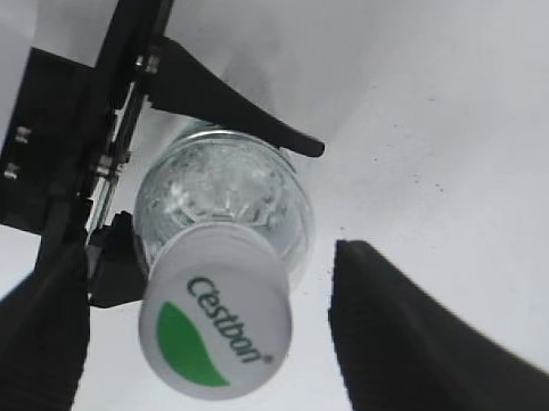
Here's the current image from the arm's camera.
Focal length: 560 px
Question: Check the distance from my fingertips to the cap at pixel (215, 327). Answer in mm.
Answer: 9 mm

